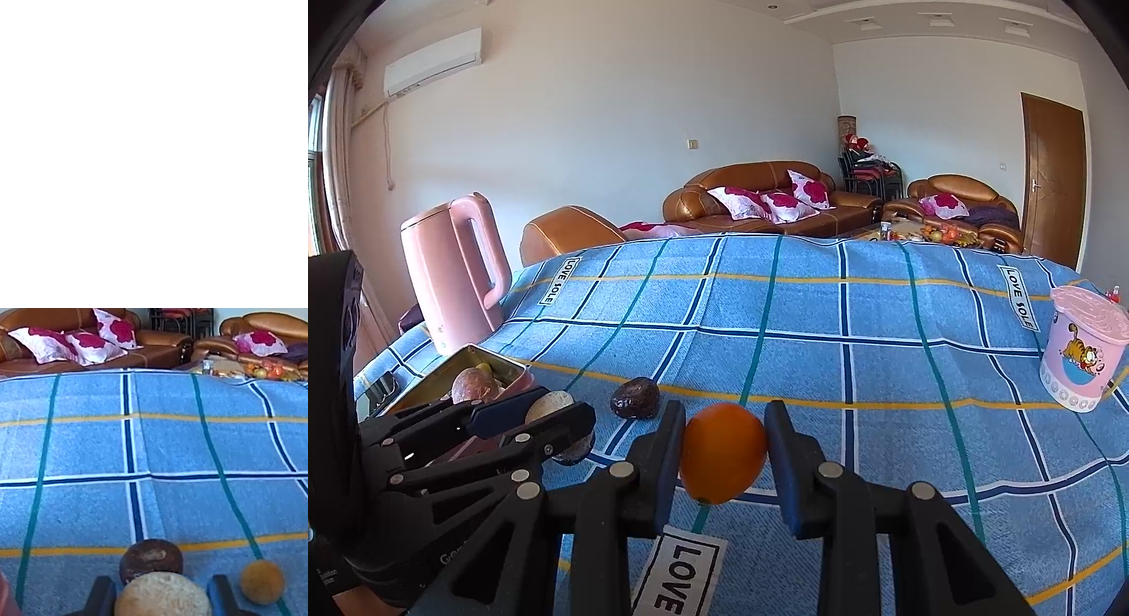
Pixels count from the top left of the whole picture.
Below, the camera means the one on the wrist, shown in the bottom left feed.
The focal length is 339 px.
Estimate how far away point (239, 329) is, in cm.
331.7
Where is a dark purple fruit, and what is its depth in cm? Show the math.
Position in the image: (151, 559)
Endpoints: (119, 565), (181, 553)
Size in the image = sqrt((181 - 119)^2 + (565 - 553)^2) = 63 px
Actual size ≈ 3.6 cm
Distance = focal length * actual size / size in the image = 339 * 3.6 / 63 = 19.4 cm
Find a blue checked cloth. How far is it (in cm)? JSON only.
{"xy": [115, 464], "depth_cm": 29.0}
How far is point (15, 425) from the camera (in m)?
0.308
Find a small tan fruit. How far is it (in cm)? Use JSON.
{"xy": [262, 581], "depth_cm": 18.4}
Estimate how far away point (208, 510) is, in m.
0.258
